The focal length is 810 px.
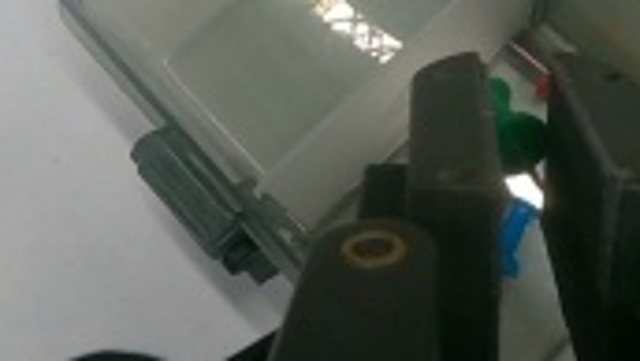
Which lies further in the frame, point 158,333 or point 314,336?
point 158,333

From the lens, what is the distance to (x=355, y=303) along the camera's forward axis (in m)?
0.07

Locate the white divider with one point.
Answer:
(400, 91)

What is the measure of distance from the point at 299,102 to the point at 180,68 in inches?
1.00

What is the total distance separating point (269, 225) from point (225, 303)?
0.04 metres

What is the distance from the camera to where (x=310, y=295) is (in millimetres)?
69

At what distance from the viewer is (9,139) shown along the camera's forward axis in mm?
170

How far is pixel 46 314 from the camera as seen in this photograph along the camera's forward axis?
161mm

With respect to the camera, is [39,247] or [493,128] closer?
[493,128]

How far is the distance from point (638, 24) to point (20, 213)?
0.394ft

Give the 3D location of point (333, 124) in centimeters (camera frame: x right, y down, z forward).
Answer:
(0.2, -0.8, 11.2)

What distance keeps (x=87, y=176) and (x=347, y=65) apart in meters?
0.06

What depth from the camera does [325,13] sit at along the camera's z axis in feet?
0.54

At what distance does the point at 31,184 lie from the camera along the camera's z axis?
0.17 metres

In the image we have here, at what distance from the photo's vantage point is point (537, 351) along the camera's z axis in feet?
0.48

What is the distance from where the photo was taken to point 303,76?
0.533ft

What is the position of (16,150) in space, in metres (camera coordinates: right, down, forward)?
(-0.059, -0.006, 0.169)

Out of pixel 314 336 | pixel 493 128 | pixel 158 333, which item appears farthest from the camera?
pixel 158 333
